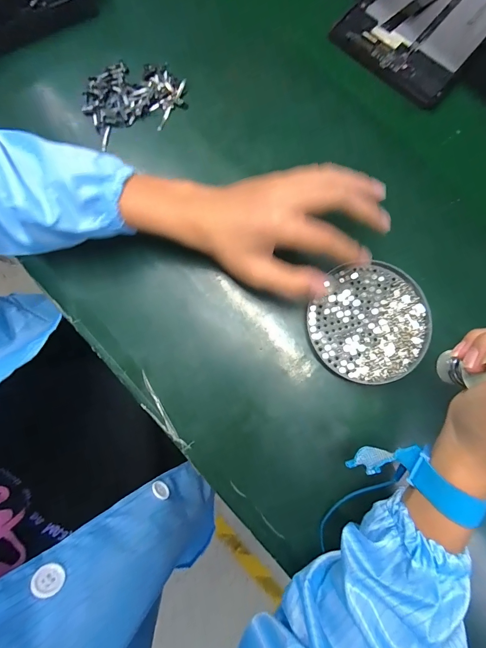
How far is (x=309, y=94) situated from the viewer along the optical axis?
326 mm

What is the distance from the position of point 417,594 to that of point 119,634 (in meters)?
0.20

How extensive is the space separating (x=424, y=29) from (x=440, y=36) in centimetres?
2.1

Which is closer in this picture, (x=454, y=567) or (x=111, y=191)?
(x=454, y=567)

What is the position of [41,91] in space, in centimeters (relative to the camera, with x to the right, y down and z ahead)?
(-23.8, -28.1, 38.4)

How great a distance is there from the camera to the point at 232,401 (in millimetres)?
308

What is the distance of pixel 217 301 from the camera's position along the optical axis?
1.049 feet

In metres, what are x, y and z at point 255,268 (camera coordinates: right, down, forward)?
(0.011, -0.046, 0.250)

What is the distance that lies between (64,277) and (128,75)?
0.24 meters

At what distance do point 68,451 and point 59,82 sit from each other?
0.43 m

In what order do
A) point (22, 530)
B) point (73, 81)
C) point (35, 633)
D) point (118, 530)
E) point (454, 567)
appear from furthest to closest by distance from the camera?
point (73, 81), point (118, 530), point (22, 530), point (35, 633), point (454, 567)

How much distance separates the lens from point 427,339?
28.1cm

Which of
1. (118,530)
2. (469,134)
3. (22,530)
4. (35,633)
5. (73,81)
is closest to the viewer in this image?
(35,633)

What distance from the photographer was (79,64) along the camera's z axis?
1.271 feet

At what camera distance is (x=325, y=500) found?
299 mm

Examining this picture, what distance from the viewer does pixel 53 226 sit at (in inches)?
10.40

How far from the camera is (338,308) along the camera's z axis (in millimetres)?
296

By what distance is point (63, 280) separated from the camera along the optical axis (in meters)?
0.34

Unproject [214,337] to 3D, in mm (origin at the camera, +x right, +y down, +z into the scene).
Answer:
(-25, 11, 320)

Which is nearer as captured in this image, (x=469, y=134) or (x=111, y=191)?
(x=111, y=191)

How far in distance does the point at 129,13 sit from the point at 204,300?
1.286 feet

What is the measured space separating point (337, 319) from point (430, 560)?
0.18 m

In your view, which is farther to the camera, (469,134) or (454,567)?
(469,134)
